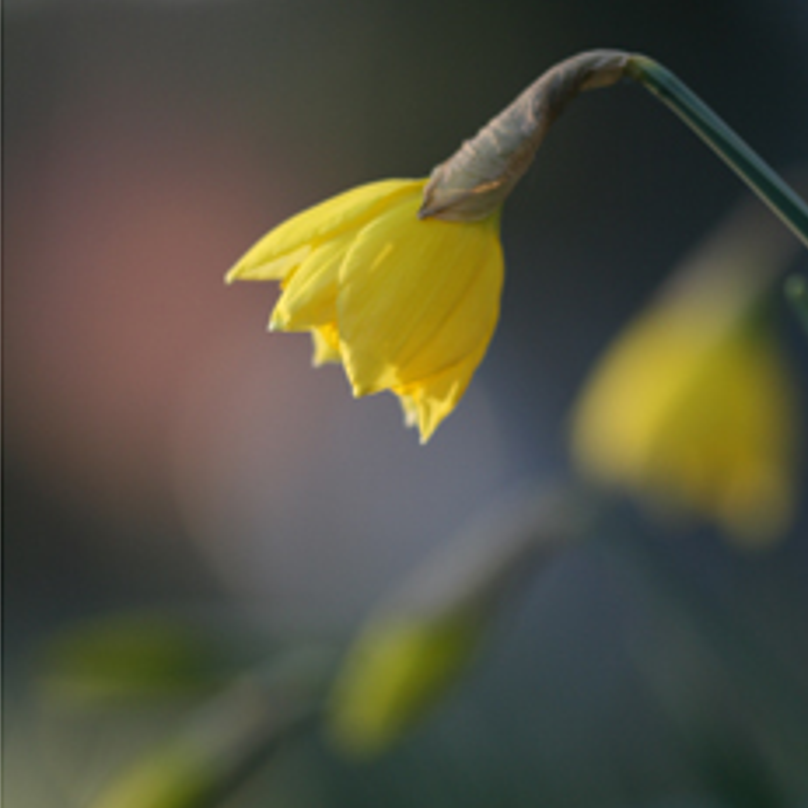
Q: What is the real-world size of the daffodil petal located at column 320, row 229 at its longest?
A: 1.3 inches
Q: How far does the green flower stem located at column 750, row 169 lie from the point of view of this shot?
A: 8.5 inches
Q: need distance the dried sheath on bud located at column 512, row 138 to the daffodil petal located at column 320, row 229
A: 1.3 inches
Q: From the camera, how far is the yellow daffodil flower located at column 417, row 257?
A: 9.6 inches
